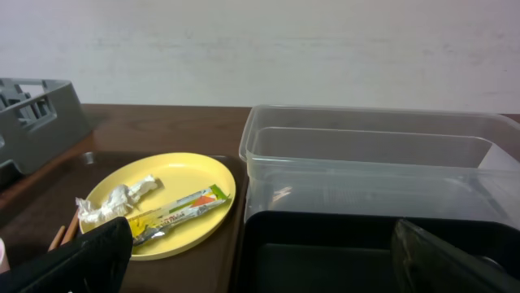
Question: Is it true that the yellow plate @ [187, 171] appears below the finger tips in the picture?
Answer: No

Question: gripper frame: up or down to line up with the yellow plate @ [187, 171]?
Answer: Down

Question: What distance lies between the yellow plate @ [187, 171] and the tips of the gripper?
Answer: 319 mm

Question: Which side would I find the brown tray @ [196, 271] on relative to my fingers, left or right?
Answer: Left

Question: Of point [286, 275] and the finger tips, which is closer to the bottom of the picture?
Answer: Point [286, 275]

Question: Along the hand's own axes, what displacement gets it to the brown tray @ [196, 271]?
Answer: Left: 63 mm; down: 155 mm; forward: 116 mm

